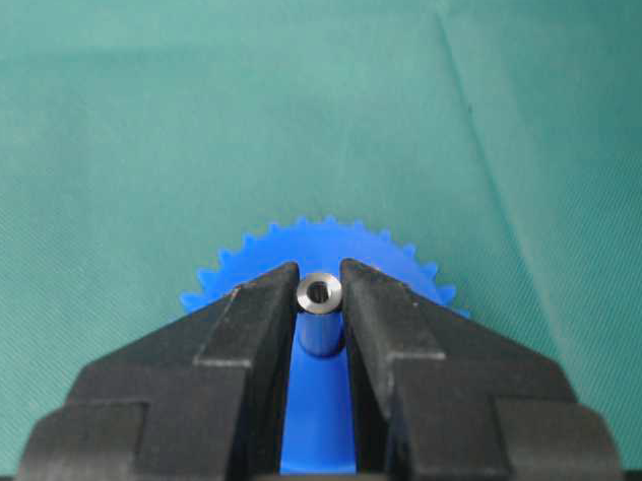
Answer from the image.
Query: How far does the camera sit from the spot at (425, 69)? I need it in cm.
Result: 26.4 centimetres.
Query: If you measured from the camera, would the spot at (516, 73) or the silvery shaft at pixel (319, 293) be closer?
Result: The silvery shaft at pixel (319, 293).
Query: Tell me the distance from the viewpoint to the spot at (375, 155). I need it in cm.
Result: 24.4 centimetres.
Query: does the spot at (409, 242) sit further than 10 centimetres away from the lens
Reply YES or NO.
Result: YES.
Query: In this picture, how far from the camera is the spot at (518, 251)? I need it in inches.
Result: 8.9 inches.
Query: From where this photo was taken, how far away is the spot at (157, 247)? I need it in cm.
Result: 22.6 centimetres.
